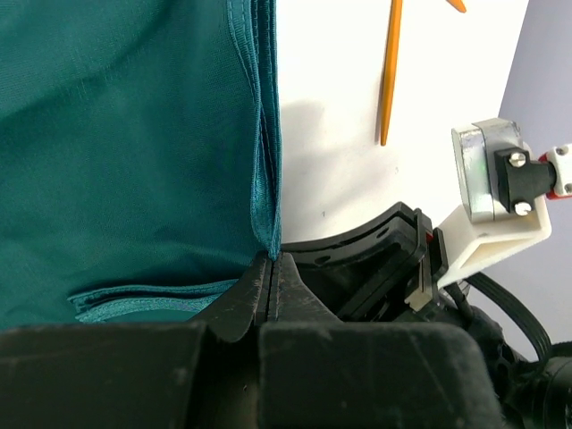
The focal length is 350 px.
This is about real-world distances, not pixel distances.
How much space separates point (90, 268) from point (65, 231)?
0.024 metres

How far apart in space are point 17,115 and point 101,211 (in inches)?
1.98

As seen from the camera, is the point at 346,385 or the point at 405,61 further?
the point at 405,61

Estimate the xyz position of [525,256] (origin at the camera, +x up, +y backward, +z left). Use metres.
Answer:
(-0.055, -0.513, -0.351)

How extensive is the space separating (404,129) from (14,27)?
0.858 ft

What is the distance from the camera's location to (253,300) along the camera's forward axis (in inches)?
3.59

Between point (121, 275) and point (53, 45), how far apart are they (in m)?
0.108

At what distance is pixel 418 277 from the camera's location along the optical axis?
0.472ft

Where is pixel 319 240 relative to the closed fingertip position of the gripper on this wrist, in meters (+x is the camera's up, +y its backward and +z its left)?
(0.004, -0.050, -0.023)

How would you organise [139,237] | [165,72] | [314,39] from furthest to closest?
[314,39] → [139,237] → [165,72]

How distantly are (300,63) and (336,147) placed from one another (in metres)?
0.069

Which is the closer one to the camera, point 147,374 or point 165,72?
point 147,374

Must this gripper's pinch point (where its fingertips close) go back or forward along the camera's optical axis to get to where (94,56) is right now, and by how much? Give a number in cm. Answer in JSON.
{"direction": "back", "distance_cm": 1.8}

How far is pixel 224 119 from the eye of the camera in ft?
0.551

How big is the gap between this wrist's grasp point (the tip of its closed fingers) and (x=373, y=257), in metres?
0.046

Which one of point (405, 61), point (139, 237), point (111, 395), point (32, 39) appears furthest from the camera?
point (405, 61)

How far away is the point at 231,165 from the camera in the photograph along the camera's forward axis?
0.179m

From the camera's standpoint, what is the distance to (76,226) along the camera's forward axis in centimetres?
15.7

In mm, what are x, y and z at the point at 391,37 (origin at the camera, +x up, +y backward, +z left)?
(125, -237, -70)

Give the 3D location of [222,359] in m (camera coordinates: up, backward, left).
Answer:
(-0.019, -0.046, 0.009)

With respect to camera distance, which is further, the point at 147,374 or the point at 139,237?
the point at 139,237

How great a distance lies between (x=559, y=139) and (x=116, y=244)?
0.483 m

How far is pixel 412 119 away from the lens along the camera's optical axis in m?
0.297

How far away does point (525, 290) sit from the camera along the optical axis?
537mm

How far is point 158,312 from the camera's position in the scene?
0.642 feet

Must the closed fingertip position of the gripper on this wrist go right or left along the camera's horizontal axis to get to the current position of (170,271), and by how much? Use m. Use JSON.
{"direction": "left", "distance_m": 0.059}

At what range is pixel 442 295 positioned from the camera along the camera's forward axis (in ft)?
0.564
